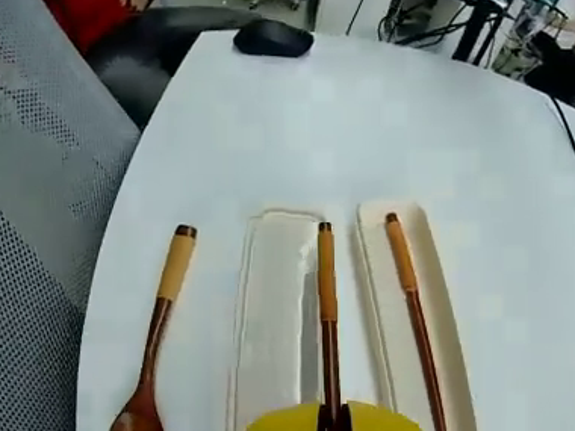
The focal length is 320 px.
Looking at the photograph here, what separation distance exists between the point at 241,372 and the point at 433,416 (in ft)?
0.404

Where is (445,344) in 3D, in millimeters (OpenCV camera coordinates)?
(100, 80, 173)

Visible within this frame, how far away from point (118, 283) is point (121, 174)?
0.115m

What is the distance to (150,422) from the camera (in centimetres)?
14.3

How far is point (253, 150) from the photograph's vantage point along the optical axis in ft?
0.897

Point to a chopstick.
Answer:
(327, 316)

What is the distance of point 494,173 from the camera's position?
282 mm

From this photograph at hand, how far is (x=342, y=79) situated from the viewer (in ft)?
1.141

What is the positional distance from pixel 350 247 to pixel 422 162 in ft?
0.402

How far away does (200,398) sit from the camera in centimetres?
16.3

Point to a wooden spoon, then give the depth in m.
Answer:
(149,369), 0.163 m

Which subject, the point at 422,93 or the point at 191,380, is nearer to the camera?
the point at 191,380

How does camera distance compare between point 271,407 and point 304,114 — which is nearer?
point 271,407

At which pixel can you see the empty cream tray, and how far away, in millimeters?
(267, 324), 190 millimeters

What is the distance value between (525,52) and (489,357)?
2382 millimetres

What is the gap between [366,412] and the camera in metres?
0.089

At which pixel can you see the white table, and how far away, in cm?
(327, 121), 30.0 cm

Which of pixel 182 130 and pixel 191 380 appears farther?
pixel 182 130

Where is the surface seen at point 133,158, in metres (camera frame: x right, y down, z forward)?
(-0.141, -0.056, 0.267)

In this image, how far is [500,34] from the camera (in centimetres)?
141.4

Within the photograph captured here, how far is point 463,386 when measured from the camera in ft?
0.498
